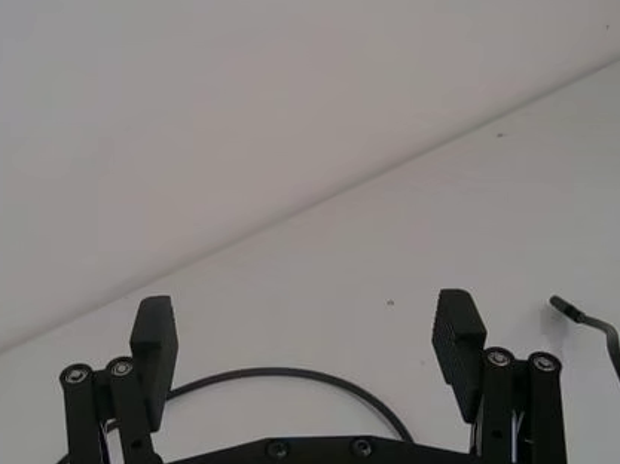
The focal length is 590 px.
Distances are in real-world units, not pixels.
pixel (250,350) to pixel (231,228) straight line ... 6.3 inches
farther of pixel (524,43) and pixel (60,204) ... pixel (524,43)
straight-line distance pixel (489,284) to pixel (524,43) ... 15.1 inches
distance from camera to pixel (489,284) ... 16.0 inches
farther item, pixel (246,103) vs pixel (250,350) ... pixel (246,103)
